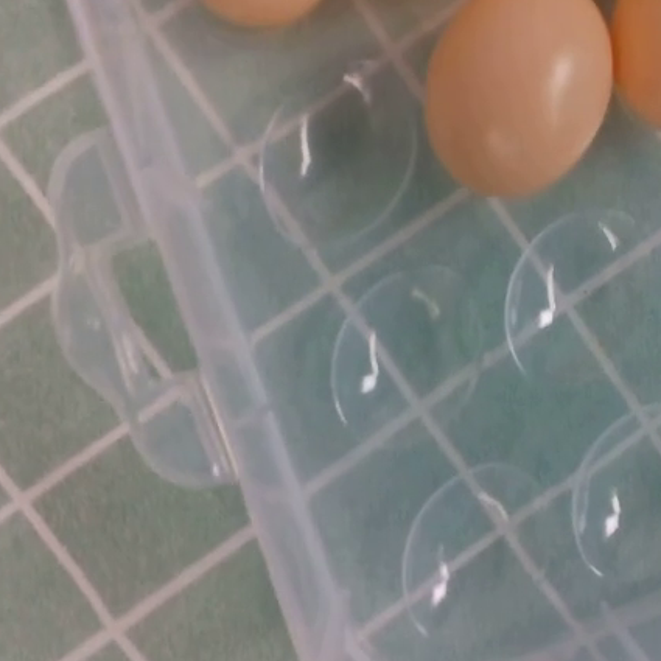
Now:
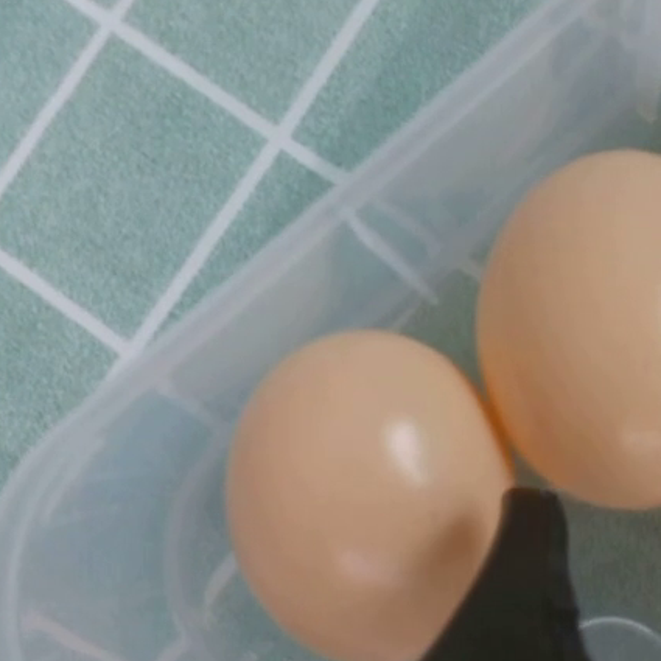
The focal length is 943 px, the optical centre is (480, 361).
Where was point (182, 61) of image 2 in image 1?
out of view
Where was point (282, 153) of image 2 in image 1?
out of view
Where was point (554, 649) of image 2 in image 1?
on the gripper
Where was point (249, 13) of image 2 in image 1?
out of view
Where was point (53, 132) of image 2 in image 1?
out of view
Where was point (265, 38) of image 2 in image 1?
out of view
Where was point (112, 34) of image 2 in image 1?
out of view
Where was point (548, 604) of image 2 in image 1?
on the gripper
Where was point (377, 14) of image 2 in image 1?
out of view
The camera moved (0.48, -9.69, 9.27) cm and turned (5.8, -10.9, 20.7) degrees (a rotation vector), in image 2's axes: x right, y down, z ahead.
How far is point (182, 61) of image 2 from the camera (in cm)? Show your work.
Match in image 1: out of view, so can't triangulate
Depth ≈ 19.2 cm
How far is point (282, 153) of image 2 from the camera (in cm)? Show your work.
Match in image 1: out of view, so can't triangulate
Depth ≈ 18.7 cm
